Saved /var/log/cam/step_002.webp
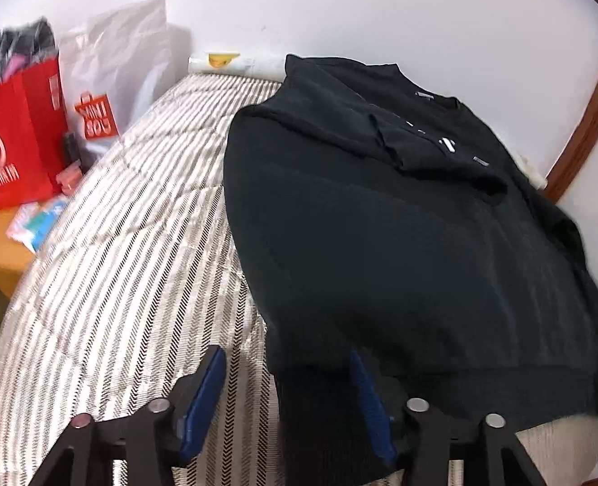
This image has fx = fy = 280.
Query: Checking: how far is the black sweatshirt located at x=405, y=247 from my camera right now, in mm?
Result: Roughly 178 mm.
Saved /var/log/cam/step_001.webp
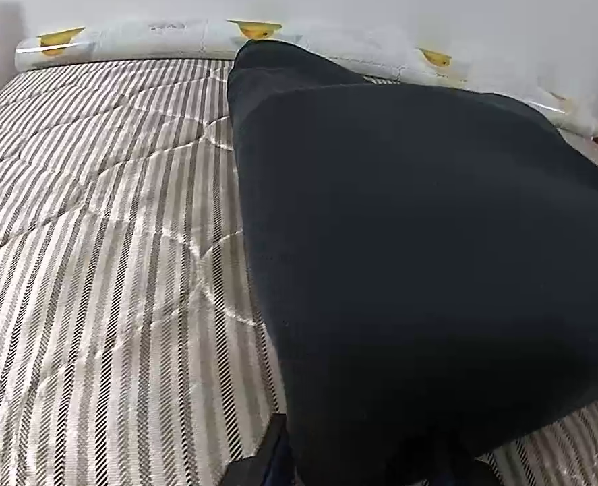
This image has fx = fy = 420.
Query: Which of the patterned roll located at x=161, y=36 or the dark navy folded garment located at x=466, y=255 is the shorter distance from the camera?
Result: The dark navy folded garment.
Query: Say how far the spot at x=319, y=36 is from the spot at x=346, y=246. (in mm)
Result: Roughly 440 mm.
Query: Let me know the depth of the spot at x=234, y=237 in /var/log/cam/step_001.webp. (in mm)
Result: Roughly 214 mm.
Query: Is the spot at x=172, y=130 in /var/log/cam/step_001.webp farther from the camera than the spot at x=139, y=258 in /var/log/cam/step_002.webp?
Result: Yes.
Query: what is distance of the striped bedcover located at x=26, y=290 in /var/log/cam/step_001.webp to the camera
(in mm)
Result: Roughly 164 mm.
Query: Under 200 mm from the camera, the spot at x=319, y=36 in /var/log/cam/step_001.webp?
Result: No.
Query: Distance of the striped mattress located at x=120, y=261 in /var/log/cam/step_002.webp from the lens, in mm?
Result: Roughly 150 mm.
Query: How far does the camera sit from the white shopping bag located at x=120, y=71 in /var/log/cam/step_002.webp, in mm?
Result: Roughly 331 mm.
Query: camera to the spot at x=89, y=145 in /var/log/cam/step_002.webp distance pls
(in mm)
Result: Roughly 410 mm.
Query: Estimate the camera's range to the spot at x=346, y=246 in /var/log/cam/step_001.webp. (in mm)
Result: Roughly 122 mm.
